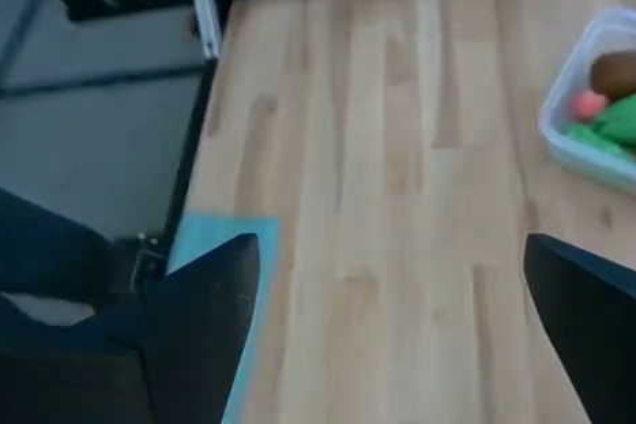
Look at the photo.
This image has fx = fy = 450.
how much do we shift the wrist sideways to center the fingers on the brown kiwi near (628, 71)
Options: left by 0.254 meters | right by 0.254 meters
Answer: right by 0.254 meters
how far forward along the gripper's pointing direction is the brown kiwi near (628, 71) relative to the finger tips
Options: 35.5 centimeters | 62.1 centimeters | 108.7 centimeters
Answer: 35.5 centimeters
